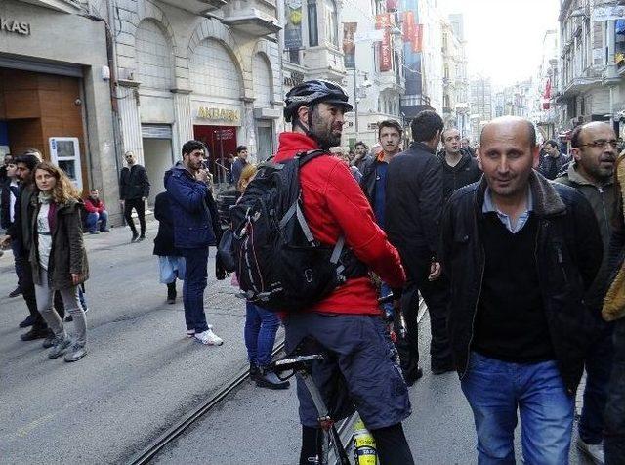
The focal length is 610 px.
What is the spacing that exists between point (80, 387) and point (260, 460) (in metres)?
2.15

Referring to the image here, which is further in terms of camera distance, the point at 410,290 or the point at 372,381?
the point at 410,290

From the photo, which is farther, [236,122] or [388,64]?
[388,64]

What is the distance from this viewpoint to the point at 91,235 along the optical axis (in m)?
15.2

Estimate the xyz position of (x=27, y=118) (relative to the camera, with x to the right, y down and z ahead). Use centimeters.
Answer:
(-727, -290, 1551)

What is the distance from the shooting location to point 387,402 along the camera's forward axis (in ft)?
8.33

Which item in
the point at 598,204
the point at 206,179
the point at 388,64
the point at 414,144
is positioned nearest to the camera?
the point at 598,204

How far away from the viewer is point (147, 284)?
927 cm

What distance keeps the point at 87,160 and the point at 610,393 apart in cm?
1630

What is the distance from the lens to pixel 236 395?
16.0 feet

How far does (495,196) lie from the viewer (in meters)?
2.51

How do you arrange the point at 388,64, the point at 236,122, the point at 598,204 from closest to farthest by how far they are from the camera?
the point at 598,204, the point at 236,122, the point at 388,64

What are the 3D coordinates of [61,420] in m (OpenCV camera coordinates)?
(-1.86, 1.39, 4.50)

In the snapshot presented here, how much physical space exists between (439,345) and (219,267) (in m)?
1.99

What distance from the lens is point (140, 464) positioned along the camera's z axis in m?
3.73

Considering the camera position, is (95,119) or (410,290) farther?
(95,119)

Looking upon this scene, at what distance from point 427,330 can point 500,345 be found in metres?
4.07

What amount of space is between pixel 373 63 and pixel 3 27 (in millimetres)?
42091

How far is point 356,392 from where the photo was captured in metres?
2.56

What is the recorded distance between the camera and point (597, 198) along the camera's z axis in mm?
3557

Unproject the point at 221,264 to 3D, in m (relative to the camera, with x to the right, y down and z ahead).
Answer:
(-0.64, 0.22, 4.23)

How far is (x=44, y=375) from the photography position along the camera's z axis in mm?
5430

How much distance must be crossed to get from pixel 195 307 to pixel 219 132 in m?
17.8
